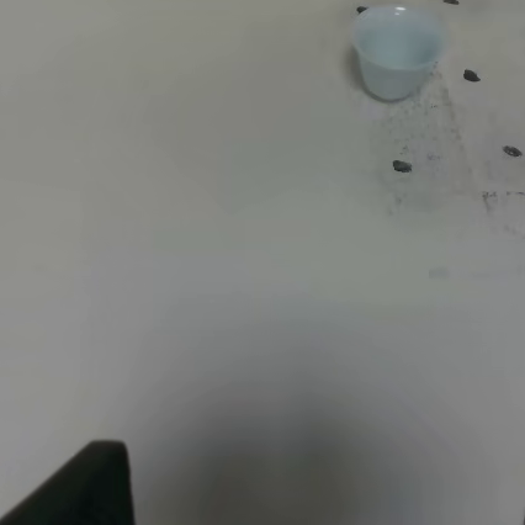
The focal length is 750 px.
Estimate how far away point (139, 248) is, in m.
0.40
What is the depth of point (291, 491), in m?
0.33
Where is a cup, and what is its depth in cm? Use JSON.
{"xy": [397, 38], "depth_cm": 47.3}
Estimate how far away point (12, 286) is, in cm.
38.0
